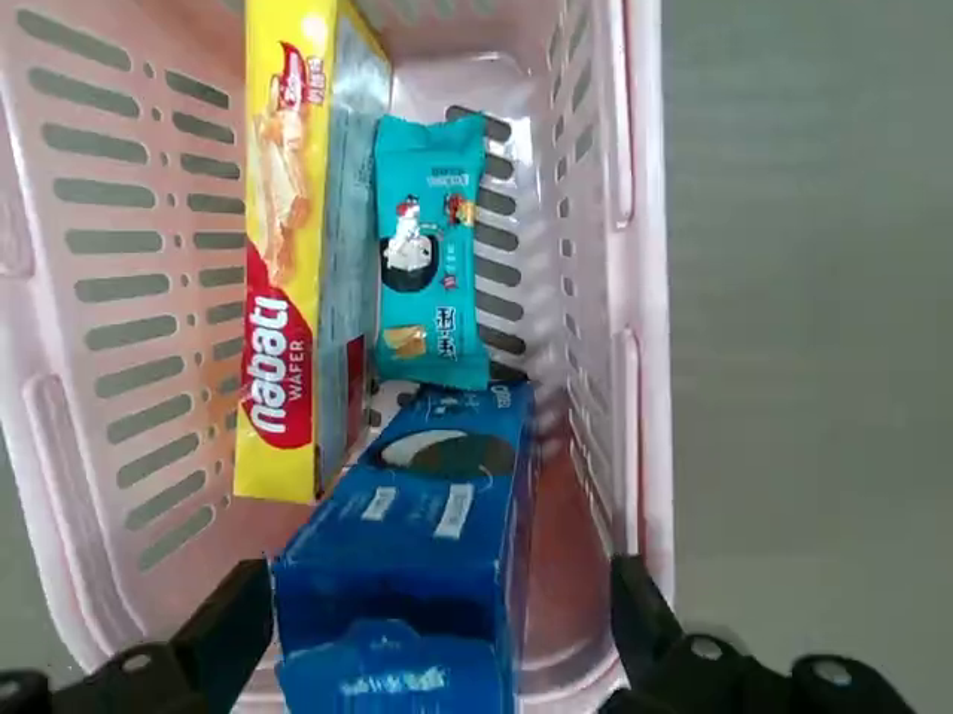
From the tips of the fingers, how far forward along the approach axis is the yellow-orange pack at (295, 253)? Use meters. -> 0.067 m
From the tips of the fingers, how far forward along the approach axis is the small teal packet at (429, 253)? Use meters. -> 0.123 m
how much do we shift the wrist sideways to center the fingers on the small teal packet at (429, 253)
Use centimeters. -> 1.5 cm to the left
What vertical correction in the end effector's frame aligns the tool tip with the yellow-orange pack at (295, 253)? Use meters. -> 0.087 m up
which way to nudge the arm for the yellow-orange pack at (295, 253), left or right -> Left
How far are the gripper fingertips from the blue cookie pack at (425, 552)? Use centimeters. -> 1.2 cm
